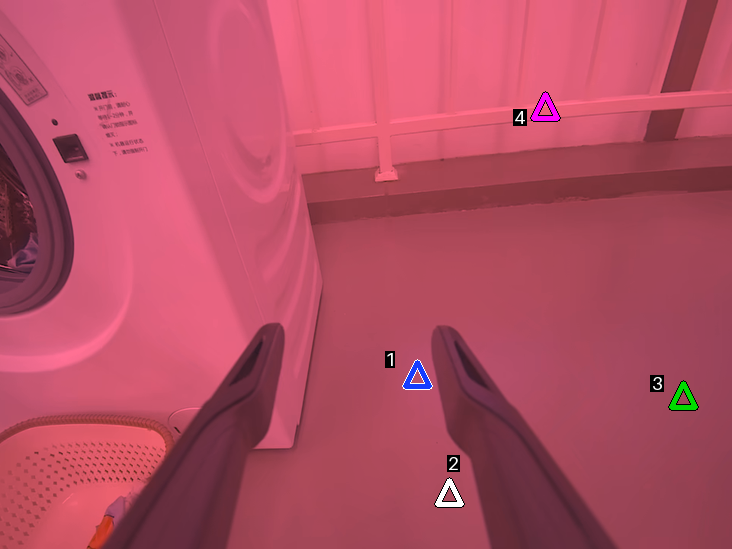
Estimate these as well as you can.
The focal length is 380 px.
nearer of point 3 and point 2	Point 2
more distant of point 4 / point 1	Point 4
